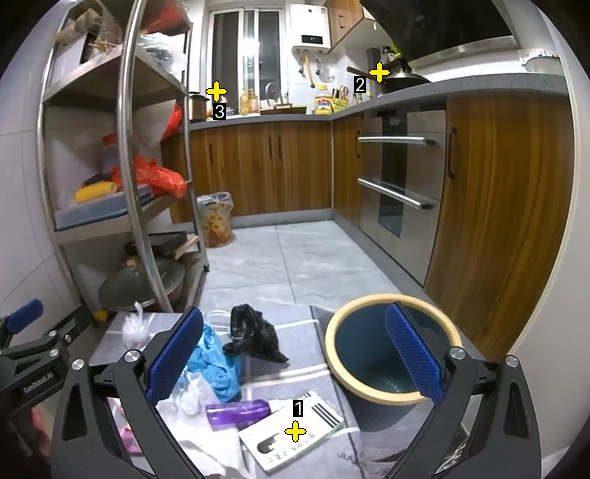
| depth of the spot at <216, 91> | 1.77 m |
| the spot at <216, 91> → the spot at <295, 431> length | 2.45 m |
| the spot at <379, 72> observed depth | 1.44 m |
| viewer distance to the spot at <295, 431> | 0.22 m |
